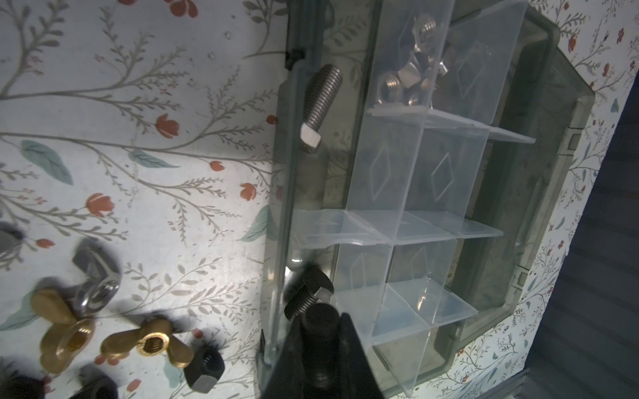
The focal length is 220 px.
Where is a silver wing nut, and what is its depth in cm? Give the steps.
Location: (97, 286)
Opposite edges: (93, 313), (102, 258)
Span in the image = sqrt((102 - 93)**2 + (313 - 258)**2) = 56 px
Real span ~ 2.9 cm
Distance = focal length * real span / span in the image = 220 * 2.9 / 56 = 11.4 cm
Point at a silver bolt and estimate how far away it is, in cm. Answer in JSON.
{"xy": [320, 99], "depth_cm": 13.8}
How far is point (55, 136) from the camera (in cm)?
10.8
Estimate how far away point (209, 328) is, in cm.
16.6
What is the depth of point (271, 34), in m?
0.133
